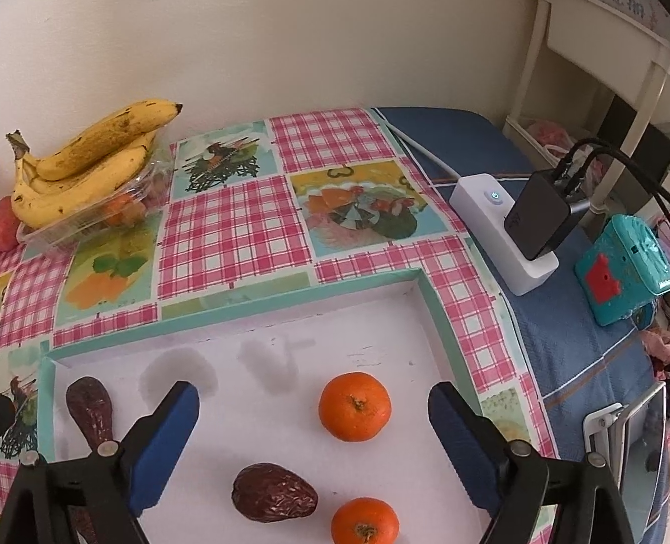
Is it the surface at (81, 363) or the surface at (451, 116) that's closer to the camera? Answer: The surface at (81, 363), I think.
If I'm looking through this camera, how far away is the surface at (251, 172)? Answer: It's about 303 mm away.
what is distance between the surface at (81, 363) and the surface at (382, 219) Answer: Roughly 276 mm in a straight line.
Which sits further from the lens, the surface at (382, 219) or the surface at (104, 503)? Answer: The surface at (382, 219) is the more distant one.
Depth comparison between the surface at (273, 202) and the surface at (520, 420): which is farther? Answer: The surface at (273, 202) is further away.
